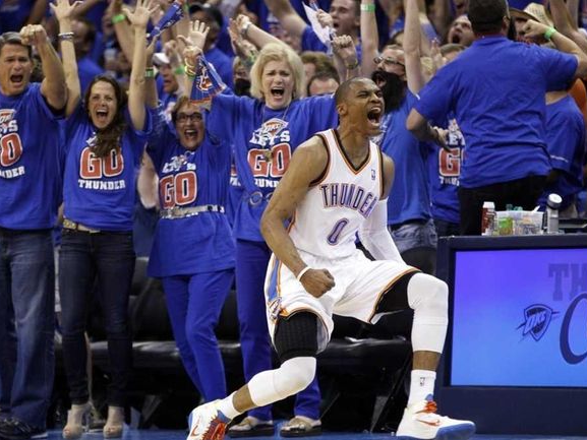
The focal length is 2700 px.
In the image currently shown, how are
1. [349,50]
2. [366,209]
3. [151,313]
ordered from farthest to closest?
[151,313], [349,50], [366,209]

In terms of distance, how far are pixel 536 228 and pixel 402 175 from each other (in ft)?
9.51

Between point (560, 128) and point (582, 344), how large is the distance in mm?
3384

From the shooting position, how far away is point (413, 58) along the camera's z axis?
17621 millimetres

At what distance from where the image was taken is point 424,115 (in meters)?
16.5

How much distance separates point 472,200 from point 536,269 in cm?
109

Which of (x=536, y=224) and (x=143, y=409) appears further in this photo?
(x=143, y=409)

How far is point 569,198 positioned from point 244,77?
332 cm

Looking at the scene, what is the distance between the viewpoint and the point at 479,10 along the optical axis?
1617cm

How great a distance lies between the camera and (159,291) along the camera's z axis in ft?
67.8

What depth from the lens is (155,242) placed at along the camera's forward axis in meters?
17.9

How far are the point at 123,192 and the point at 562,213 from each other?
2.94 meters

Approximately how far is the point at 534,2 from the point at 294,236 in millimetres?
8531

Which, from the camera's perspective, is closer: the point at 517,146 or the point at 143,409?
the point at 517,146

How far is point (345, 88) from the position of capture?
13804 mm

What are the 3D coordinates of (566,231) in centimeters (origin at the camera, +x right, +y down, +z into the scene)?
(158, 6, 1569)

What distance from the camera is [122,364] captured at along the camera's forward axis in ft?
57.6

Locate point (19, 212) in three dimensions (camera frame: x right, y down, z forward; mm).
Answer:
(-1756, -46, 17353)

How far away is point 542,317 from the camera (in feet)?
49.9

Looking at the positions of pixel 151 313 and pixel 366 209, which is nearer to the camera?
pixel 366 209

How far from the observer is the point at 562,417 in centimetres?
1487

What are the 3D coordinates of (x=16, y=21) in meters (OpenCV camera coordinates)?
(-2.88, -2.07, 28.16)

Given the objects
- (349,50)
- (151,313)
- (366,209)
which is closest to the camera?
(366,209)
